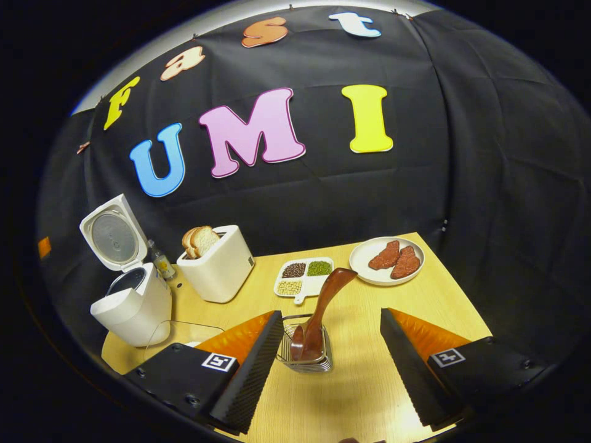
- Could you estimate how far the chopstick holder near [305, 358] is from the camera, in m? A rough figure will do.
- It's about 0.22 m away.
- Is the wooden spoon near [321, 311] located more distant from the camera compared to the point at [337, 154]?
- Nope.
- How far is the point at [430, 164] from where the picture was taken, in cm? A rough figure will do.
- The camera is 59 cm from the point at [430, 164].
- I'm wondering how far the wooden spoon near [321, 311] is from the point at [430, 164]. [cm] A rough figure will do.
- 69 cm or so.
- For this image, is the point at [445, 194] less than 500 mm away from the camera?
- Nope.
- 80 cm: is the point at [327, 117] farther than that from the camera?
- Nope.
